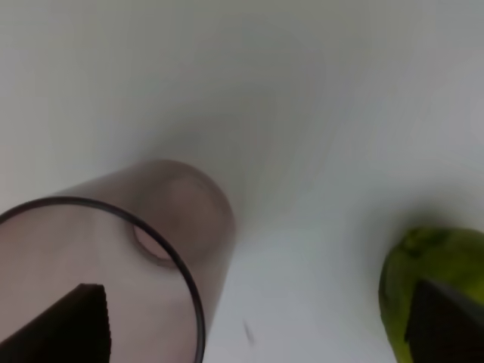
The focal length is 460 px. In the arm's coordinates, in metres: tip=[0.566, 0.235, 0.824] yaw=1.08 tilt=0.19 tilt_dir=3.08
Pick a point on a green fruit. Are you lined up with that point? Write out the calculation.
Green fruit: pixel (448, 256)
Where the gripper would land: (268, 204)
Error right in the picture ≈ 0.066 m
Error up in the picture ≈ -0.007 m
Picture right, in the arm's axes = (cos(yaw), sin(yaw)) = (cos(1.08), sin(1.08)) = (0.471, 0.882)
Picture up, in the arm's axes = (-sin(yaw), cos(yaw)) = (-0.882, 0.471)
Move = error right * picture right + error up * picture up = 0.066 * (0.471, 0.882) + (-0.007) * (-0.882, 0.471) = (0.037, 0.055) m
Target = tip + move = (0.566, 0.235) + (0.037, 0.055) = (0.603, 0.290) m
Length of the move = sqrt(0.037^2 + 0.055^2) = 0.066 m
Lined up (within 0.02 m)? 0.066 >= 0.02, so no
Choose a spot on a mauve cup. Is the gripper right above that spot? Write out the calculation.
Mauve cup: pixel (100, 238)
Where the gripper would land: (268, 204)
Error right in the picture ≈ -0.082 m
Error up in the picture ≈ -0.019 m
Picture right, in the arm's axes = (cos(yaw), sin(yaw)) = (cos(1.08), sin(1.08)) = (0.471, 0.882)
Picture up, in the arm's axes = (-sin(yaw), cos(yaw)) = (-0.882, 0.471)
Move = error right * picture right + error up * picture up = -0.082 * (0.471, 0.882) + (-0.019) * (-0.882, 0.471) = (-0.022, -0.081) m
Target = tip + move = (0.566, 0.235) + (-0.022, -0.081) = (0.544, 0.154) m
Length of the move = sqrt((-0.022)^2 + (-0.081)^2) = 0.084 m
Lined up (within 0.02 m)? 0.084 >= 0.02, so no
